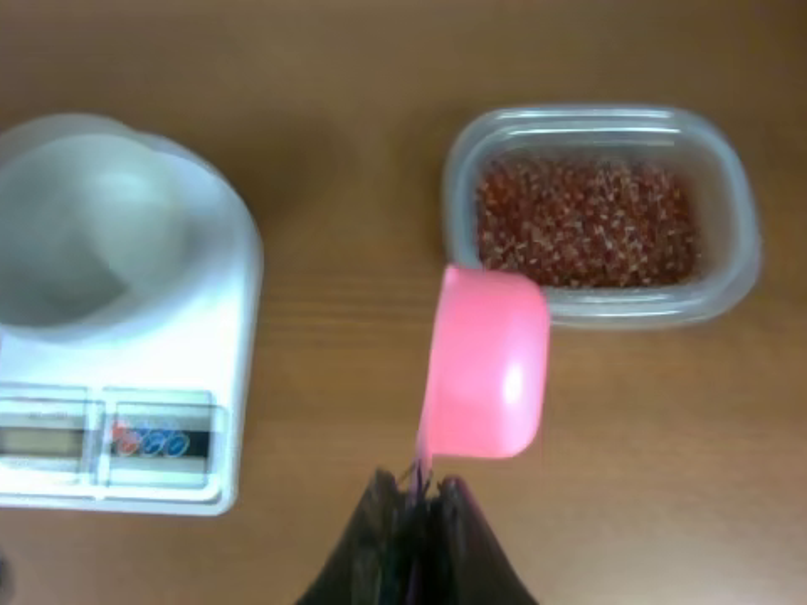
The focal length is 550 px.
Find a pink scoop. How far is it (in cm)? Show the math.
Pixel: (493, 320)
Edge pixels: (475, 456), (501, 273)
Span in pixels = sqrt((501 - 475)^2 + (456 - 273)^2) = 185 px
Actual span: about 3.7 cm
Depth = focal length * actual span / span in pixels = 550 * 3.7 / 185 = 11.0 cm
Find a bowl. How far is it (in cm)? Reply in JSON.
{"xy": [661, 135], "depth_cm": 31.4}
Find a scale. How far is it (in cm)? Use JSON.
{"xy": [105, 412], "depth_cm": 31.8}
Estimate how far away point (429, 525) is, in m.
0.08
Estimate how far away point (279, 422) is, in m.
0.34
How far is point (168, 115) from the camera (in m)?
0.40
